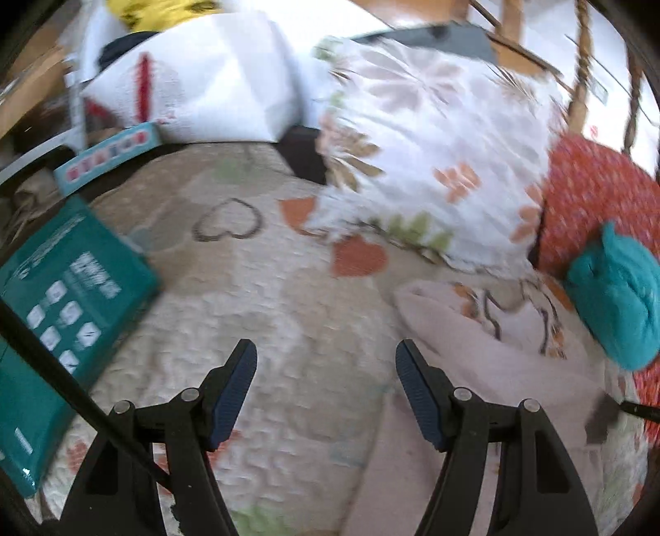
Query: i need the depth for the quilted bedspread @ (256, 289)
Roughly is fine.
Result: Approximately 0.28 meters
Query: What depth does the camera see the pale pink garment @ (474, 355) at? Roughly is fine.
Result: Approximately 0.26 meters
Query: How far away does the spot at (139, 256) sit from the point where this was shot? Roughly is fine.
Result: Approximately 0.23 meters
Query: Give a pixel on the floral white pillow, and its distance along the optical axis in m.
Result: (433, 144), 0.32 meters
Query: What's farther from the viewpoint: the spot at (245, 279) or the spot at (247, 327)?
Result: The spot at (245, 279)
